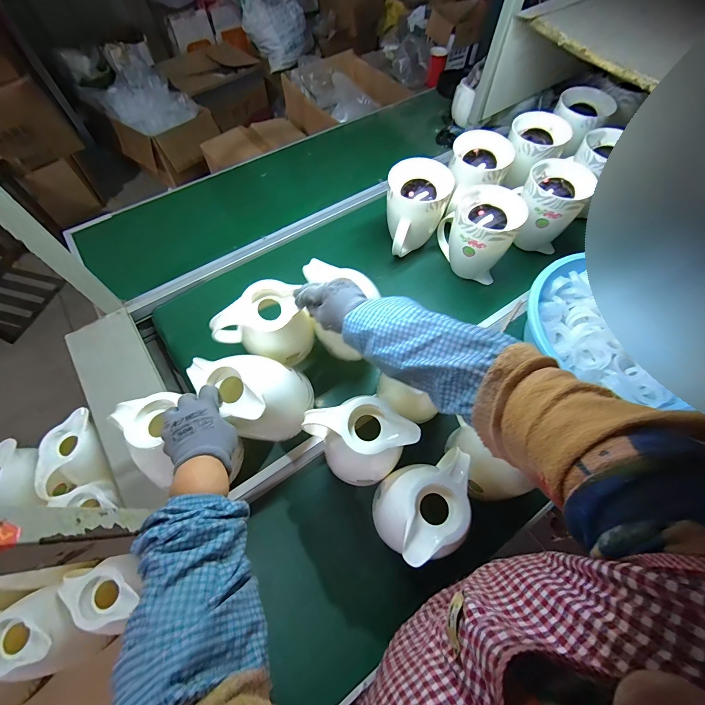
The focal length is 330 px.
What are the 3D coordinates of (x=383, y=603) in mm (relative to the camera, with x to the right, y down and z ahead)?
(53, 421, 554)

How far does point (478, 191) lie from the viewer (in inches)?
30.09

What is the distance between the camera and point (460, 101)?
1.120m

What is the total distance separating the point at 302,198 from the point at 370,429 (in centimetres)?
114.6

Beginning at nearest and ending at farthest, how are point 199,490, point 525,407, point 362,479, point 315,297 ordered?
1. point 525,407
2. point 199,490
3. point 315,297
4. point 362,479

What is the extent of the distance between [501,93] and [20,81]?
2213 mm

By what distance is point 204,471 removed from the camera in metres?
0.384

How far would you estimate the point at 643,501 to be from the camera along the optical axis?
21.1 centimetres

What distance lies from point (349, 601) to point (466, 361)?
18.93 inches

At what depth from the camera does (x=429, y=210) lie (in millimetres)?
766

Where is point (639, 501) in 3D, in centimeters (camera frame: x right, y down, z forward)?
(18.5, 9.6, 21.2)

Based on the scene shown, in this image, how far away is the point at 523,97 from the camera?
1084 millimetres

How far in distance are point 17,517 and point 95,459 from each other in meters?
0.588

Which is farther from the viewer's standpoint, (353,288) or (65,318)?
(65,318)

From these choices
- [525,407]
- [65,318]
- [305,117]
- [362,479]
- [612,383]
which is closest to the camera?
[525,407]

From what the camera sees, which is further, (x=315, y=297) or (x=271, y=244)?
(x=271, y=244)

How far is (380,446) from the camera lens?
0.493 metres

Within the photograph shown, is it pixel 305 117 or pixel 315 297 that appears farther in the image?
pixel 305 117

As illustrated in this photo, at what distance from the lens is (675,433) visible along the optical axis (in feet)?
0.777

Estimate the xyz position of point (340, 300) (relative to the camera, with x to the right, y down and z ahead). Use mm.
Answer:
(-18, -75, 481)

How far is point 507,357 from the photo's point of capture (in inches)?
12.89

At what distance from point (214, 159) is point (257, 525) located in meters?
1.517

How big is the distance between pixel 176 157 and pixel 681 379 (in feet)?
9.350
